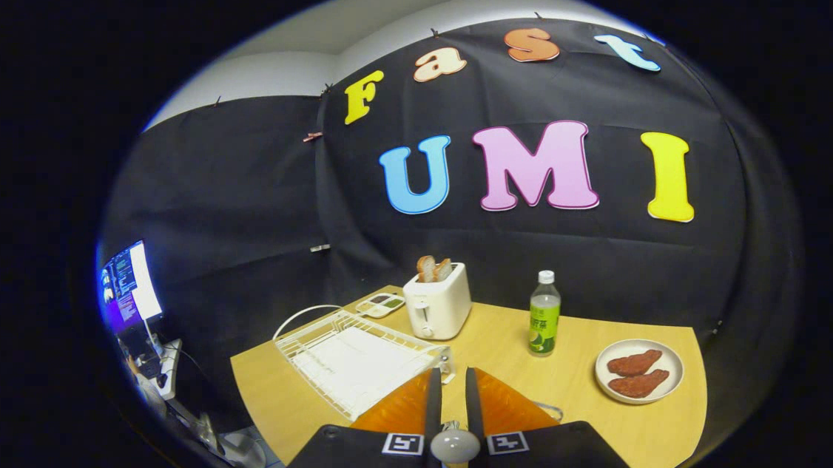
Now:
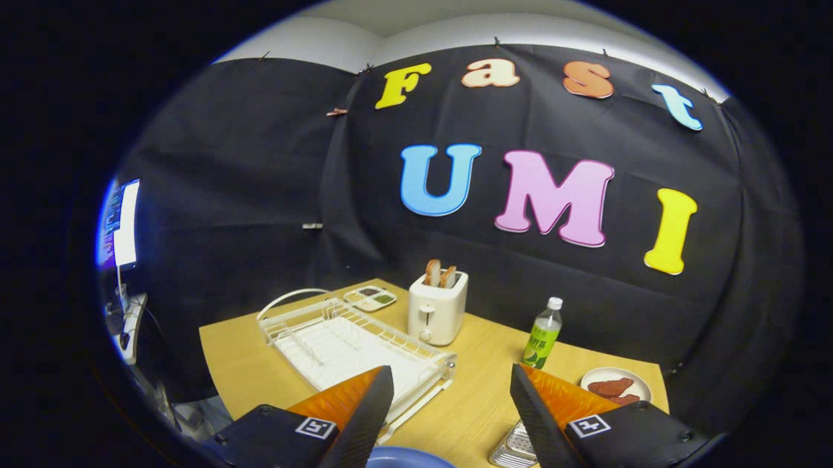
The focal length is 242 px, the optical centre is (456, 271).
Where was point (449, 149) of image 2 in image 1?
[420, 145]
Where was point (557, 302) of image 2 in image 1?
[548, 275]
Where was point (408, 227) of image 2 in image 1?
[406, 229]
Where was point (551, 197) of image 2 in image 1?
[530, 167]
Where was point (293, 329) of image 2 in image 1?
[308, 345]
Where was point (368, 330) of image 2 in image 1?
[374, 335]
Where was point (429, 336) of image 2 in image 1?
[431, 332]
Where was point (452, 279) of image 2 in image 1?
[446, 272]
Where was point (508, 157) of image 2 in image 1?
[477, 138]
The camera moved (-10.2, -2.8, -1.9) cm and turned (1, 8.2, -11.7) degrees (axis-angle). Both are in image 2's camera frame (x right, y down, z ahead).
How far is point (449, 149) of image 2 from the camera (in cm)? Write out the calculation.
Match in image 1: (420, 145)
Lens distortion: too large to triangulate
Estimated depth: about 73.1 cm
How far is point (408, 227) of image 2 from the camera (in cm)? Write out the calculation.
Match in image 1: (406, 229)
Lens distortion: too large to triangulate
Estimated depth: about 86.5 cm
